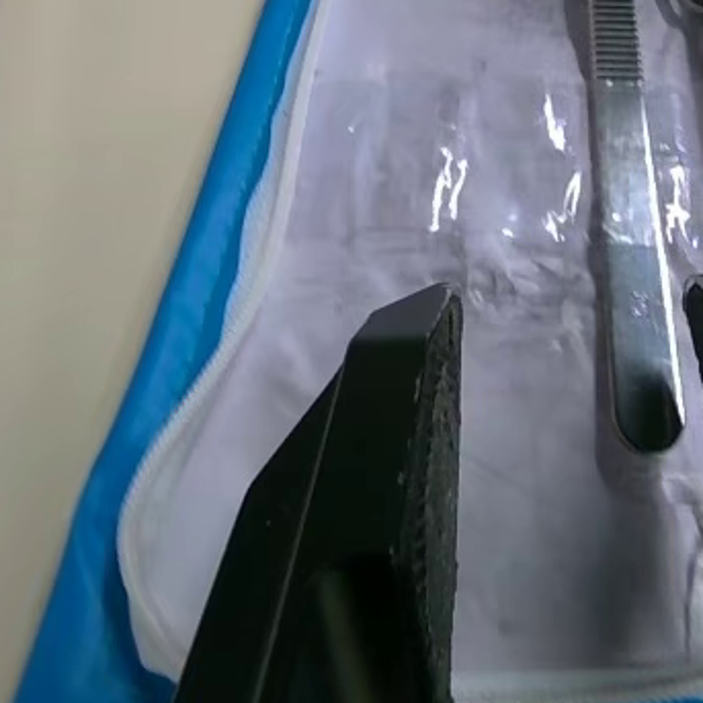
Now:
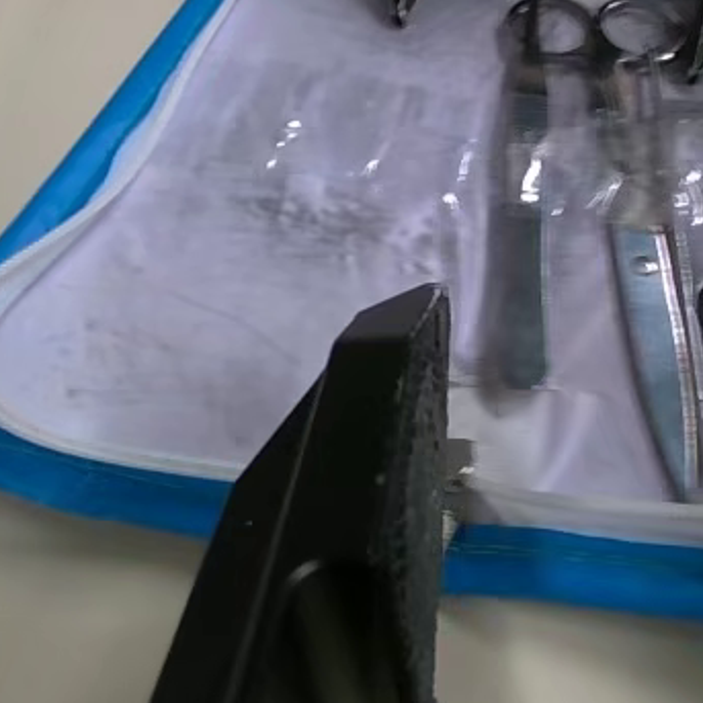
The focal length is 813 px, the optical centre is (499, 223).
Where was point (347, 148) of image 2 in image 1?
[528, 184]
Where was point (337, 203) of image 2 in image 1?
[533, 262]
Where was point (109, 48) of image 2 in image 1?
[186, 82]
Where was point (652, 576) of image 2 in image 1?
out of view
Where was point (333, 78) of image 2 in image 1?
[480, 87]
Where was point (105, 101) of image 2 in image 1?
[200, 156]
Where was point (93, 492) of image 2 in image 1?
out of view
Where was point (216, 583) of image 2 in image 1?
on the gripper
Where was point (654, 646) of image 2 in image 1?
out of view
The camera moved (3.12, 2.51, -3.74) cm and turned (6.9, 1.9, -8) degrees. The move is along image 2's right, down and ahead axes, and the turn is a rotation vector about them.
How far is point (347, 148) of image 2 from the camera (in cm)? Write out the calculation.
In image 1: (528, 184)
Lens distortion: small
With the camera's turn undone = (528, 184) rotated by (-6.9, -1.9, 8) degrees = (499, 284)
Disparity in x = 499 - 347 = 152 px
Pixels from centre = 499 - 499 = 0 px
Depth = (focal length * move right - pixels from centre * move ahead) / disparity = (813 * 3.12 - 0 * (-3.74)) / 152 = (2536.56 - 0) / 152 = 2536.56 / 152 = 16.7 cm
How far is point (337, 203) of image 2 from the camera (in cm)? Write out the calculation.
In image 1: (533, 262)
Lens distortion: small
With the camera's turn undone = (533, 262) rotated by (-6.9, -1.9, 8) degrees = (494, 363)
Disparity in y = 363 - 203 = 160 px
Pixels from centre = 363 - 223 = 140 px
Depth = (focal length * move down - pixels from centre * move ahead) / disparity = (813 * 2.51 - 140 * (-3.74)) / 160 = (2040.63 - (-523.6)) / 160 = 2564.23 / 160 = 16.0 cm
